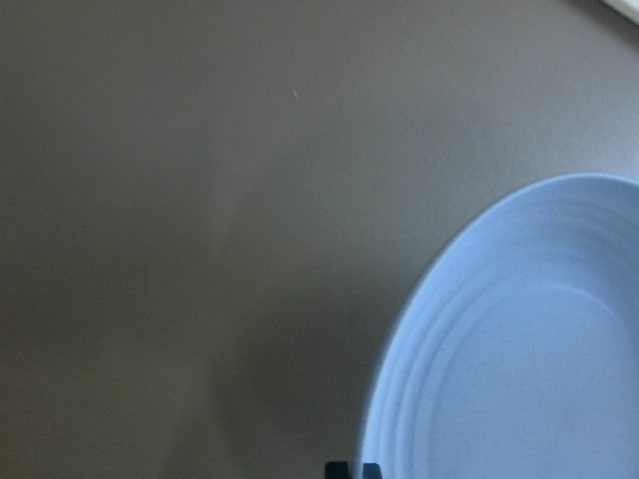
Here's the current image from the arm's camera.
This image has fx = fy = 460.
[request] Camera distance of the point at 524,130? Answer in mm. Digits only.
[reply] 265
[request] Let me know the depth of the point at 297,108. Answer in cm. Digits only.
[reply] 21.7
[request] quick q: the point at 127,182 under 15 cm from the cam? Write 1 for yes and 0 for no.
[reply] 0
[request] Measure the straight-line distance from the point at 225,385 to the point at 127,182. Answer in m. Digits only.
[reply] 0.097
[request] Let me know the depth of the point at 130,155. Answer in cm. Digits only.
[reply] 19.3
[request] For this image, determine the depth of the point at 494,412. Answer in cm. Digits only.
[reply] 19.0
